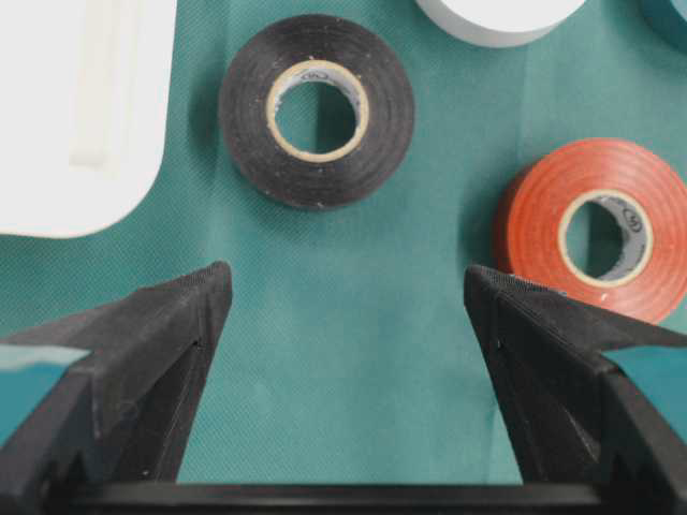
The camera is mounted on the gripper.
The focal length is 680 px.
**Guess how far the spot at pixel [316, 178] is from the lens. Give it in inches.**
9.6

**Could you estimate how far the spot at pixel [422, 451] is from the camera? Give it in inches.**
10.3

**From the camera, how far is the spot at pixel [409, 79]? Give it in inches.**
10.4

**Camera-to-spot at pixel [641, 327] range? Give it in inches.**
4.4

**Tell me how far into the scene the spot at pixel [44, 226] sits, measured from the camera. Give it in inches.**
8.3

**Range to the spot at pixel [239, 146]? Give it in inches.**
9.5

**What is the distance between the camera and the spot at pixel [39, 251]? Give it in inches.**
9.8

